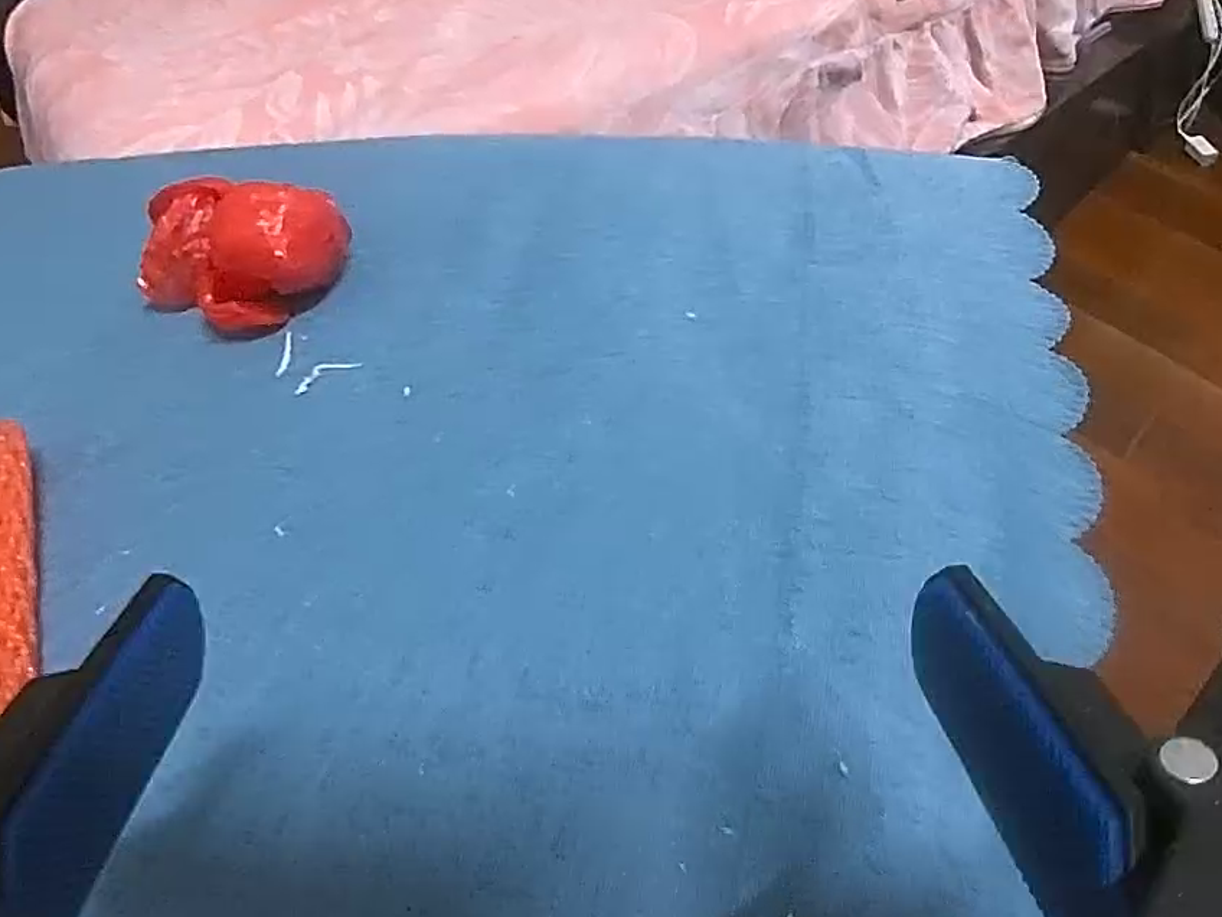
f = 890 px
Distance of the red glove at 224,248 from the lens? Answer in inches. 11 in.
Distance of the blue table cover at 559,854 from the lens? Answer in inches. 6 in.
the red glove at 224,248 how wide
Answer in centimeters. 5 cm.
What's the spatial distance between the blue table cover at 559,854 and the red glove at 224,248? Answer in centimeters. 21 cm.
